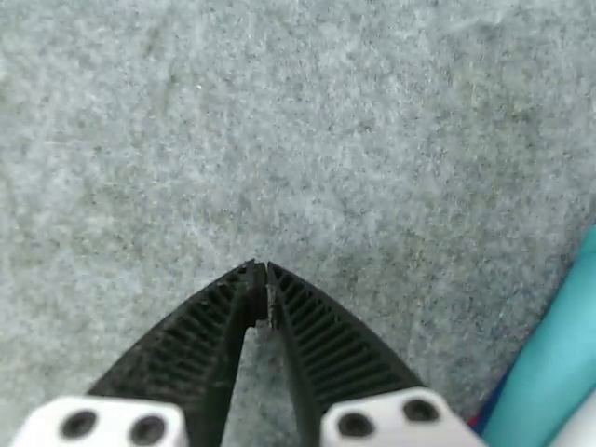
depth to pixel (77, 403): 7.5 centimetres.
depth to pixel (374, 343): 9.7 centimetres.
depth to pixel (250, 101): 14.7 centimetres.
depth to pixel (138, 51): 14.6 centimetres.
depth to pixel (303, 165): 14.8 centimetres.
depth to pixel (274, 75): 14.8 centimetres.
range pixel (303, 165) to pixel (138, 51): 6.9 centimetres.
